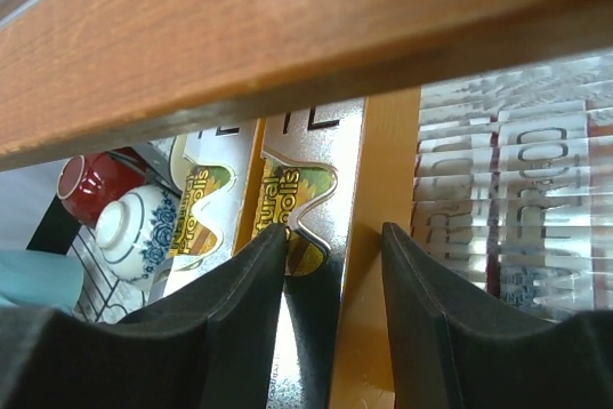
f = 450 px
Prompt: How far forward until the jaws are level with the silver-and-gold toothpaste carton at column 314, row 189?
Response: 10 mm.

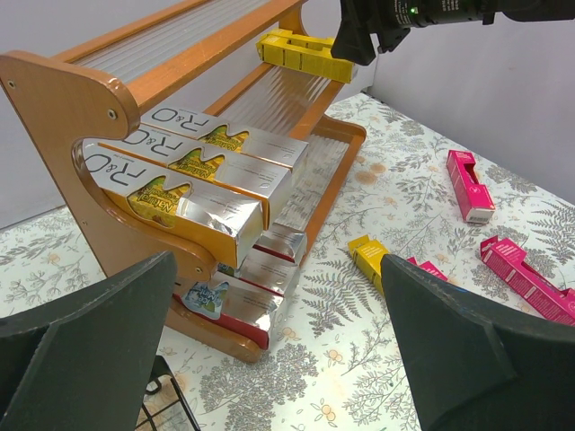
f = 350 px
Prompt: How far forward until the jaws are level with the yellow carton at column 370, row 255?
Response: 181 mm.

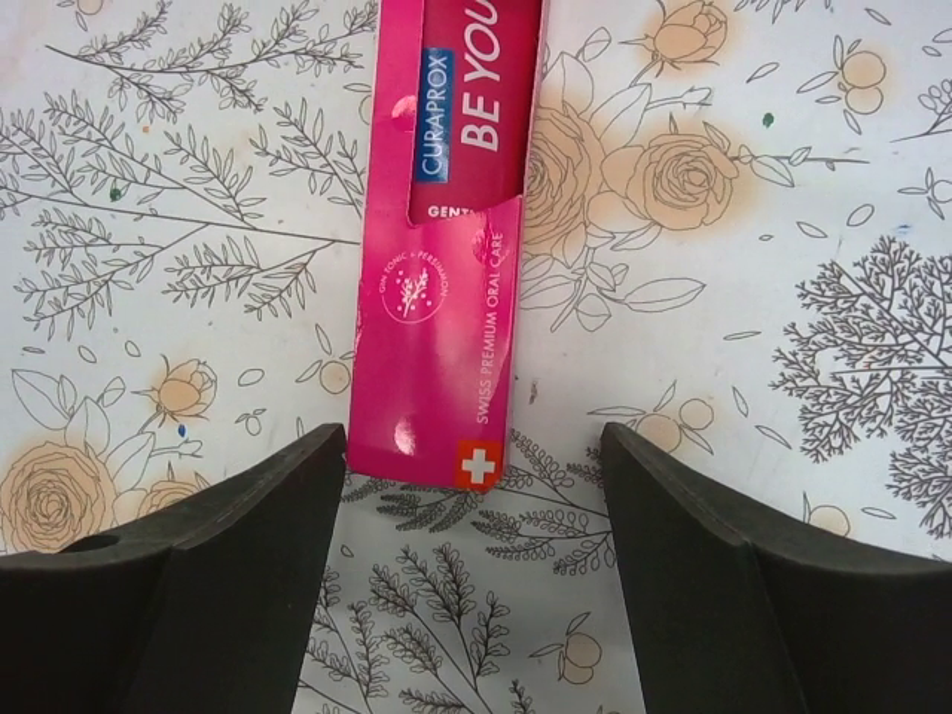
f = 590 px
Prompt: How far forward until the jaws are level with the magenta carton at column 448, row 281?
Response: 16 mm.

